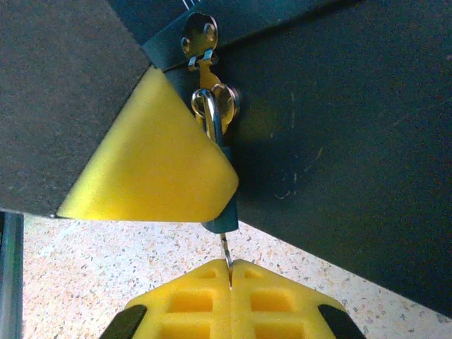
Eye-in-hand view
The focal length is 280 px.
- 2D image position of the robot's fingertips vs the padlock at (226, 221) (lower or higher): Lower
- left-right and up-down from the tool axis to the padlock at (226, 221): Left by 0.2 centimeters, up by 2.5 centimeters
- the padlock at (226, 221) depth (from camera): 7.8 centimeters
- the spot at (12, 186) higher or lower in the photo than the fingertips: Higher
